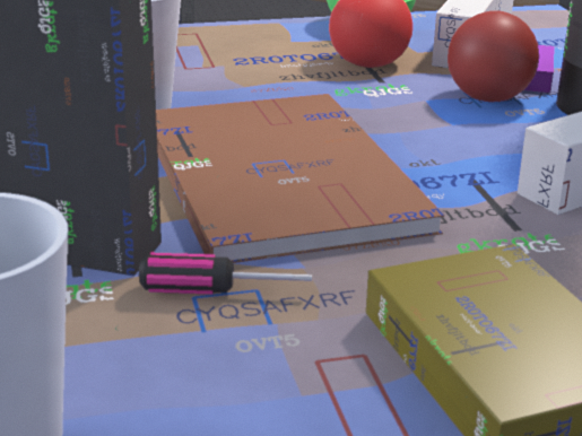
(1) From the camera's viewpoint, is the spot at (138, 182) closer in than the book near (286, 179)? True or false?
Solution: true
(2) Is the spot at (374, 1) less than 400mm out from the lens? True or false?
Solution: false
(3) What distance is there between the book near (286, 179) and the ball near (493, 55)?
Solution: Around 215mm.
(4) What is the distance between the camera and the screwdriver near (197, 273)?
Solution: The depth is 532mm.
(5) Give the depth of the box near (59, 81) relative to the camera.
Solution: 515mm.
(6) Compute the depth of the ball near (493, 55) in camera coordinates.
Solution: That's 757mm.
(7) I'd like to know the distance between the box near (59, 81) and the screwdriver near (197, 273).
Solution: My estimate is 120mm.
